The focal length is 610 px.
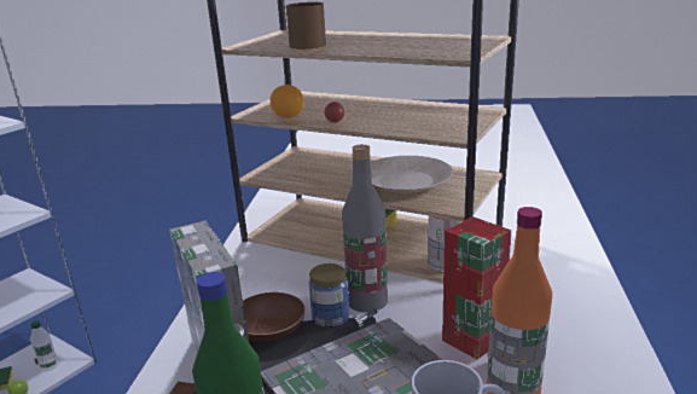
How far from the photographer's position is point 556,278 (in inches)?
46.11

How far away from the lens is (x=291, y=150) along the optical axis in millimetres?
1487

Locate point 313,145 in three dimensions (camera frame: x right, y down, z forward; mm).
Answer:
(-112, -164, 1974)

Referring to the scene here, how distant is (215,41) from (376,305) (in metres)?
0.59

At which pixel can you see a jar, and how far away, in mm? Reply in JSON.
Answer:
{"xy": [329, 295], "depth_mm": 1026}

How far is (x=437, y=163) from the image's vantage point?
1.30m

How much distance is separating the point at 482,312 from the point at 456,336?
0.256 feet

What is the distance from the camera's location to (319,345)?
39.95 inches

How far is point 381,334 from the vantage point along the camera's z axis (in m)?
1.01

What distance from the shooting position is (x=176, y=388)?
2.883 ft

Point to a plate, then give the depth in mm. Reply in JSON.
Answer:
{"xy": [410, 173], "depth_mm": 1299}

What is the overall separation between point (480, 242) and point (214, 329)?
418 mm

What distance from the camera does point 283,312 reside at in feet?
3.59

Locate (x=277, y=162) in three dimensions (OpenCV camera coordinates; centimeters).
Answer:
(-16.4, -7.9, 141.4)

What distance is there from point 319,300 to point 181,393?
0.28 meters

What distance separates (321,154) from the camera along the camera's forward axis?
145.2cm
